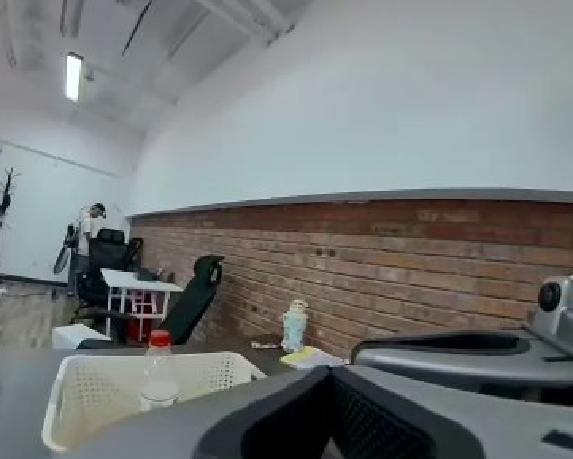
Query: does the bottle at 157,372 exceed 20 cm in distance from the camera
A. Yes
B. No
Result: A. Yes
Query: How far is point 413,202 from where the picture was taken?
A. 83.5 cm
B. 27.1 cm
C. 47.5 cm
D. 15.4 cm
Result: A. 83.5 cm
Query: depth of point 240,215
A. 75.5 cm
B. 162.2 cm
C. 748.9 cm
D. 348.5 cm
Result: B. 162.2 cm
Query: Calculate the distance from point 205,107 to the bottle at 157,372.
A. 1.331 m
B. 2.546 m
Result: B. 2.546 m
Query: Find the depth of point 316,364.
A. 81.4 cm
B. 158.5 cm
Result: A. 81.4 cm
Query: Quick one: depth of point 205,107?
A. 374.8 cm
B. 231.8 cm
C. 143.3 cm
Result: B. 231.8 cm
